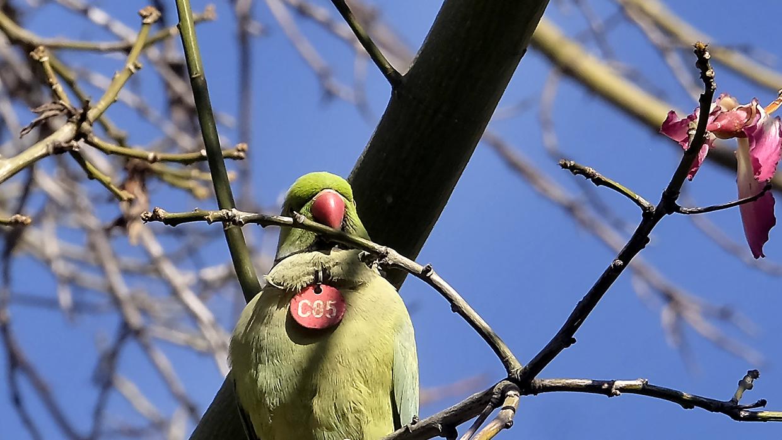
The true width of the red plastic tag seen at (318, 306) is two centimetres.
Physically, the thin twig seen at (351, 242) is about sixteen centimetres in length.
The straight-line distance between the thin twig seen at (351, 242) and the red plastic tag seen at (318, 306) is fifteen centimetres.
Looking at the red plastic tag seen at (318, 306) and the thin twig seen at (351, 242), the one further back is the red plastic tag.
